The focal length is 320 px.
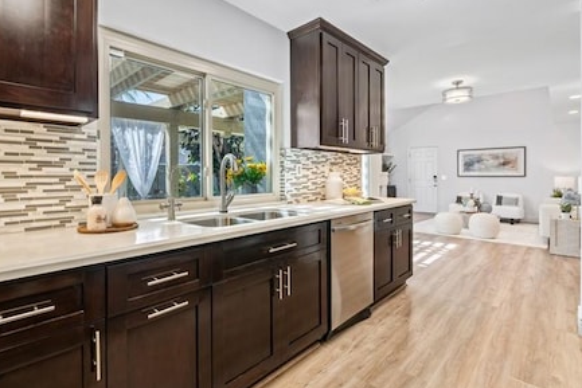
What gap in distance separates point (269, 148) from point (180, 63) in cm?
107

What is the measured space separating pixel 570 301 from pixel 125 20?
4158 mm

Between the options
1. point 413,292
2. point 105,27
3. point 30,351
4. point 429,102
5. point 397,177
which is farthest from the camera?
point 397,177

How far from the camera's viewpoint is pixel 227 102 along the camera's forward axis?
2.57 m

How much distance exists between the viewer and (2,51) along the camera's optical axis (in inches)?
46.2

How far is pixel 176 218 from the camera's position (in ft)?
6.67

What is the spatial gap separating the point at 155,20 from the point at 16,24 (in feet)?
2.94

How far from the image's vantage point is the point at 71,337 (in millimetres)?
1117

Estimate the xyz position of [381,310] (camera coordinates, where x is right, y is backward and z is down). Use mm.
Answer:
(779, -2897, 1000)

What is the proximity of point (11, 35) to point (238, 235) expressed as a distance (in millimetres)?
1214

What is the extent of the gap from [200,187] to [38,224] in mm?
1023

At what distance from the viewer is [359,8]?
2501 millimetres

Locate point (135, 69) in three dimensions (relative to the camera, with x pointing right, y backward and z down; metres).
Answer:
(-0.98, -1.99, -0.80)

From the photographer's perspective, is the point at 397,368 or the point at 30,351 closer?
the point at 30,351

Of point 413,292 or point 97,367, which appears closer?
point 97,367

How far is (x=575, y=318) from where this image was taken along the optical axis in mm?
2671

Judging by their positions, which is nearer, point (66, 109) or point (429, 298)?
point (66, 109)

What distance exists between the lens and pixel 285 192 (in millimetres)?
3016

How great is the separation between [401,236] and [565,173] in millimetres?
6799

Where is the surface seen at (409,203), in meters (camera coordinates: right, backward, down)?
(1.20, -3.33, 0.08)

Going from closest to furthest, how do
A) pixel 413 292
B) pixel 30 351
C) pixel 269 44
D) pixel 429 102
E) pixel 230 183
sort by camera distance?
pixel 30 351 < pixel 230 183 < pixel 269 44 < pixel 413 292 < pixel 429 102

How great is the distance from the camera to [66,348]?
3.63ft

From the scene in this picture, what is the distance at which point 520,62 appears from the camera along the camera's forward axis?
4444 mm
